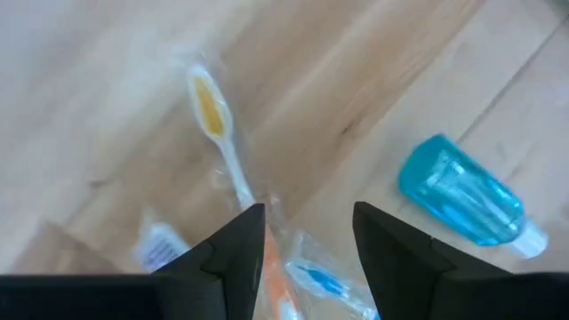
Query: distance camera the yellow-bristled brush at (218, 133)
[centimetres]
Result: 13.3 centimetres
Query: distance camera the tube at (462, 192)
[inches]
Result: 5.6 inches
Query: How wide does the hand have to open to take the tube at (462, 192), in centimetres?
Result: 3.4 centimetres
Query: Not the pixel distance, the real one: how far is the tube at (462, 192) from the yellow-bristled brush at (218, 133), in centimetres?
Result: 12.4 centimetres
